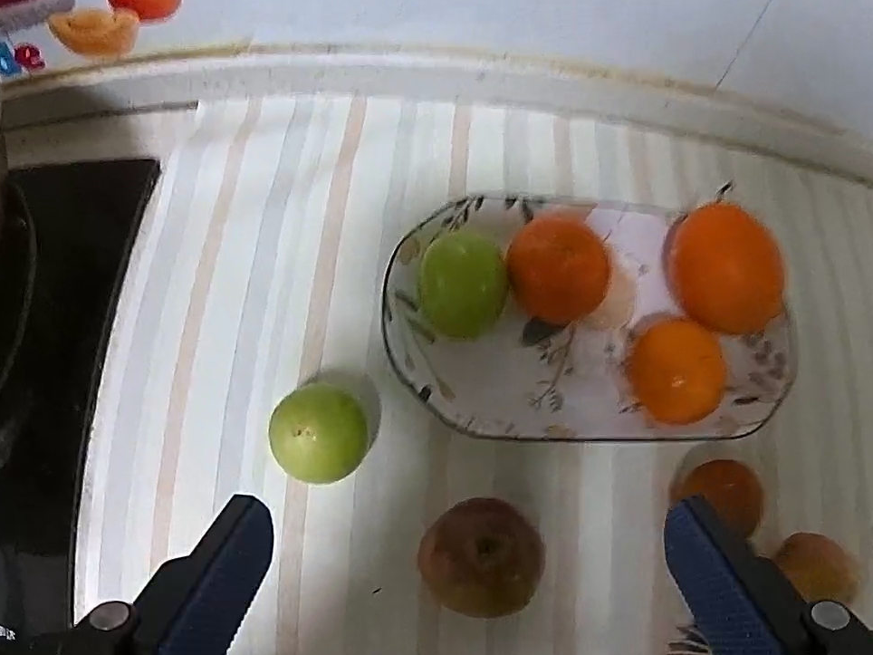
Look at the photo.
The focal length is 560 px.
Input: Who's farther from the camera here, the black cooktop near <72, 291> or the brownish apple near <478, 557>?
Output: black cooktop
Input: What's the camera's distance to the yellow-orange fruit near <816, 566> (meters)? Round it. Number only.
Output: 0.27
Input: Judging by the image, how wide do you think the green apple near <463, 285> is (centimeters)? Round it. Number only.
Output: 5
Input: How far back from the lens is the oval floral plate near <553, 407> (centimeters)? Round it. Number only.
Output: 33
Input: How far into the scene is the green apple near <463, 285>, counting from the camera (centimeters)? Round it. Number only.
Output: 30
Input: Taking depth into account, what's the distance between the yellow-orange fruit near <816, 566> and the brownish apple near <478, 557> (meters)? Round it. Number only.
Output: 0.21
